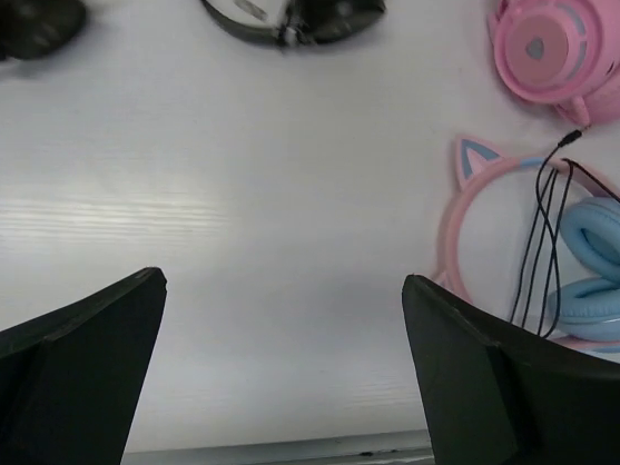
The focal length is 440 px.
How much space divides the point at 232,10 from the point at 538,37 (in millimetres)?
258

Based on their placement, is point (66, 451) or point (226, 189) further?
point (226, 189)

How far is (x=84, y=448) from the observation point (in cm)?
10.0

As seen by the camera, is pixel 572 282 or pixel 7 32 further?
pixel 572 282

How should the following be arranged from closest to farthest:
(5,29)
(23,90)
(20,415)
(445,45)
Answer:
(20,415) → (5,29) → (23,90) → (445,45)

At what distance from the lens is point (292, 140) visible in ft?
1.274

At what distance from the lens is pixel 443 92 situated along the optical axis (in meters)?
0.416

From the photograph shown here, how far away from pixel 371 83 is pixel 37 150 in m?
0.293

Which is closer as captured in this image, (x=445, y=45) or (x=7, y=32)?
(x=7, y=32)

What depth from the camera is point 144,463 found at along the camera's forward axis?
359 millimetres

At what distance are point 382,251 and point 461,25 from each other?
233 mm

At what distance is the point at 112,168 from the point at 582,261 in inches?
17.60

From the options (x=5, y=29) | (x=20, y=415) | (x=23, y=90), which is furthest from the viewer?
(x=23, y=90)

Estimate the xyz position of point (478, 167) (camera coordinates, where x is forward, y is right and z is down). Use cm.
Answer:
(39.6, 15.1, -5.9)

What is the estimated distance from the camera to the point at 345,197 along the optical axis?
39.6cm

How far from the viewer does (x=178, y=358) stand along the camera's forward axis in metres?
0.366

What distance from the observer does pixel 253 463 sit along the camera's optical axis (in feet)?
1.235

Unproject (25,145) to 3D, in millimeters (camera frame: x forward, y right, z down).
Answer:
(347, -232, -71)

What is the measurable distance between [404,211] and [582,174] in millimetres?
167

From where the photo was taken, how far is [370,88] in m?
0.403

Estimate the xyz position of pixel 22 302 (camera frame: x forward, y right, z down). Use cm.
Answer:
(34.5, -23.2, 5.6)

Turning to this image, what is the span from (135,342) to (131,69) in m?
0.308

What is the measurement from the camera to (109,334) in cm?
11.1
